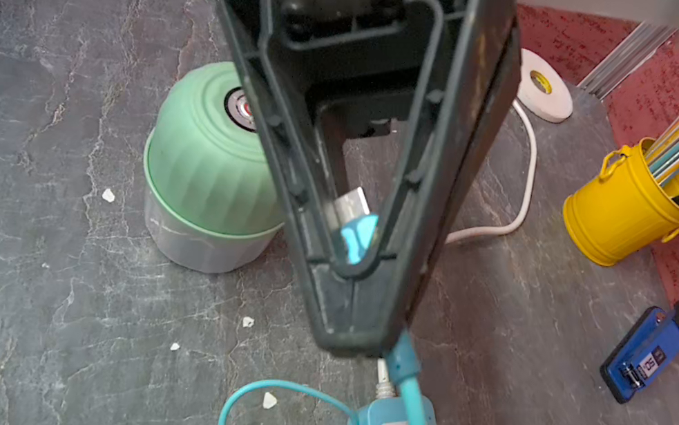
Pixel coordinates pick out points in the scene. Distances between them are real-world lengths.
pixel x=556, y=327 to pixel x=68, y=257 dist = 39.2 centimetres.
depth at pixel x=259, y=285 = 33.7 centimetres.
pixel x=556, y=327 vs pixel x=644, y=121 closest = Pixel x=556, y=327.
